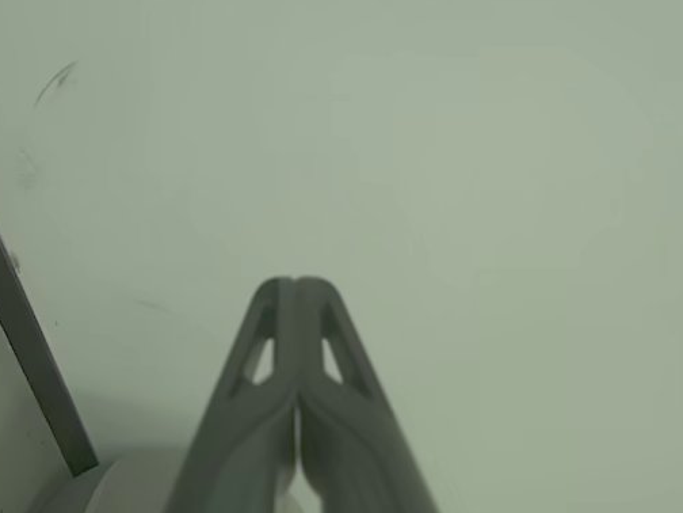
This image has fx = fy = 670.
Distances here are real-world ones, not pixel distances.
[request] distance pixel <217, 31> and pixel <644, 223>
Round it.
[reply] Approx. 40 cm.
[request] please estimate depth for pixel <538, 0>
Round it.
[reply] Approx. 51 cm.
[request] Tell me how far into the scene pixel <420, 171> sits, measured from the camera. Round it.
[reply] Approx. 59 cm.
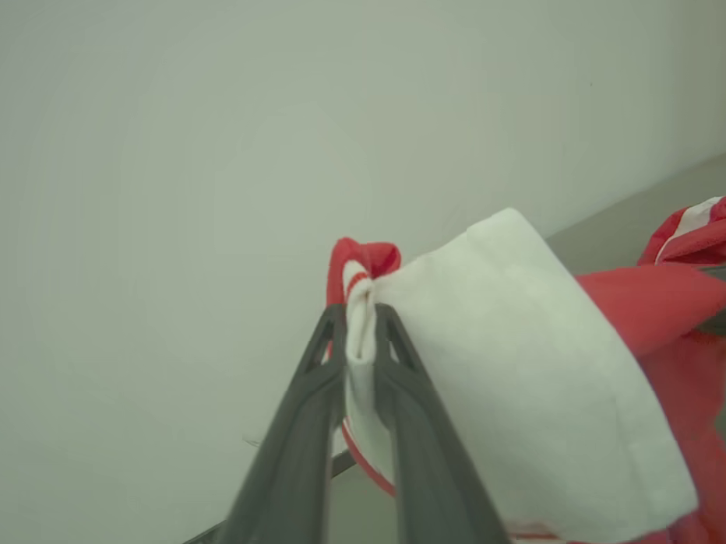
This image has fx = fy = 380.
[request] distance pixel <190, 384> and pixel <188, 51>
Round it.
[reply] Approx. 42 cm.
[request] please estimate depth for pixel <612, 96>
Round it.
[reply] Approx. 76 cm.
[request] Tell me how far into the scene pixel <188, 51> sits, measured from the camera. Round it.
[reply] Approx. 41 cm.
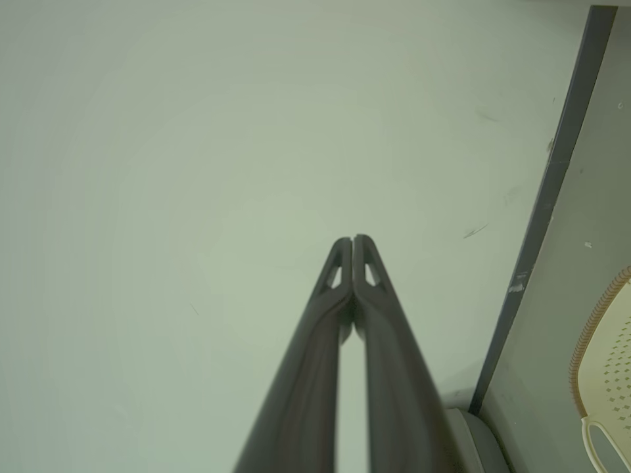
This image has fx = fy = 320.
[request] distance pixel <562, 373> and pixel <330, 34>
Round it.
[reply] Approx. 80 cm.
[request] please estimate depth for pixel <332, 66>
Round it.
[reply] Approx. 45 cm.
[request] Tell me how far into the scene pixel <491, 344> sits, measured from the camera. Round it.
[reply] Approx. 92 cm.
